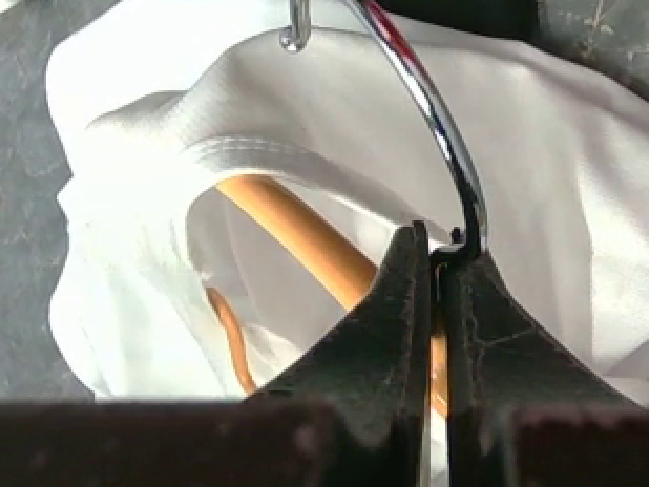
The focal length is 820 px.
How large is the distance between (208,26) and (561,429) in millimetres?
351

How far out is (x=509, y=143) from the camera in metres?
0.241

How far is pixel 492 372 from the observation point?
0.278ft

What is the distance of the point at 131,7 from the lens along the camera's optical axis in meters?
0.416

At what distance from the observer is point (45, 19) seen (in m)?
0.508

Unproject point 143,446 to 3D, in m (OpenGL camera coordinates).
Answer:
(-0.007, -0.008, -0.036)

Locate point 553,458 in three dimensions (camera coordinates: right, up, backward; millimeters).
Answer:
(9, -9, -34)

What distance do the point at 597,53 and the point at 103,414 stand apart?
236mm

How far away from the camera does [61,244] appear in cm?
52.3

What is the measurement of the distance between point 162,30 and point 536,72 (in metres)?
0.216

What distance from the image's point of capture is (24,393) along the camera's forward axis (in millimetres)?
587

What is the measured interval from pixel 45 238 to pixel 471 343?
1.588ft

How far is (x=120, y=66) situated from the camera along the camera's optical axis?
1.393ft

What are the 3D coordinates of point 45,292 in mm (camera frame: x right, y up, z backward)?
(-171, -29, -548)

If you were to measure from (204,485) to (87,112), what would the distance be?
0.432m

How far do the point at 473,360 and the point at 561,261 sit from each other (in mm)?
151

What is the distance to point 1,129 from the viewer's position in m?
0.569

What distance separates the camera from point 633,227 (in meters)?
0.216
